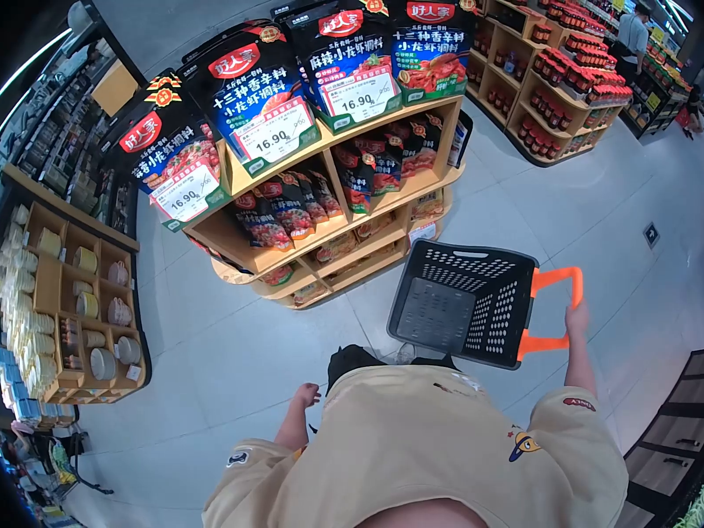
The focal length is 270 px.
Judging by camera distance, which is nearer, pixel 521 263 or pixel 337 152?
pixel 337 152

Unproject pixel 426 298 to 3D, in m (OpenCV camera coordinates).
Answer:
(0.387, 0.181, 1.367)

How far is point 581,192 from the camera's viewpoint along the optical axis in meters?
1.51

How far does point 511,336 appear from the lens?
78.0 centimetres

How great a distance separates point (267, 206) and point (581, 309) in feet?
2.84

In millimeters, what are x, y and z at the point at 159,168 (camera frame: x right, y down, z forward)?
(-370, -184, 395)

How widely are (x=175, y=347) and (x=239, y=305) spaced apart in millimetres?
691

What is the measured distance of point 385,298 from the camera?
146.4cm

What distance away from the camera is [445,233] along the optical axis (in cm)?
157.2

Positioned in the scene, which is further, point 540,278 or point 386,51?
point 540,278

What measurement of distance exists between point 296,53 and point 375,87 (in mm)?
174

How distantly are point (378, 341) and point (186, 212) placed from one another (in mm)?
1173

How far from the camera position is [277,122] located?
448 millimetres

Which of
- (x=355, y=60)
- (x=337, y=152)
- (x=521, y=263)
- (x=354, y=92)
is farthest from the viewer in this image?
(x=521, y=263)

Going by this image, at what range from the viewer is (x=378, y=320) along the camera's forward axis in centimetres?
143.1

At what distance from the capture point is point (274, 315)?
1.50 m

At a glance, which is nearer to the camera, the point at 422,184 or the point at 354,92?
the point at 354,92

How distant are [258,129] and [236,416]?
5.642ft

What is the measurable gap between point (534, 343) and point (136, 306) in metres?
2.69

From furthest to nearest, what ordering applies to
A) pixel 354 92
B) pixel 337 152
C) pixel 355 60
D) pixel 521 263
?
pixel 521 263, pixel 337 152, pixel 354 92, pixel 355 60

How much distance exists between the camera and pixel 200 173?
440 millimetres

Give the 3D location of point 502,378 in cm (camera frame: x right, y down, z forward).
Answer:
(85.5, 65.8, 127.2)

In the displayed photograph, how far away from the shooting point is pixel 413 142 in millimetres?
705
